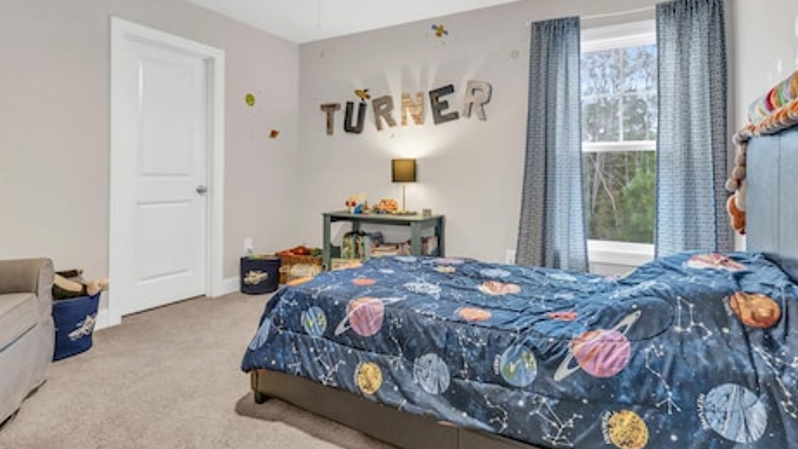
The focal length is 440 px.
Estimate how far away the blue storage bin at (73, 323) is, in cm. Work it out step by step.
Opposite edges: (75, 297), (75, 355)
True size ≈ 35.0 cm
Apparent size = 355 − 297 = 58 px
Depth = focal length × true size / apparent size = 440 × 35.0 / 58 = 265.5 cm
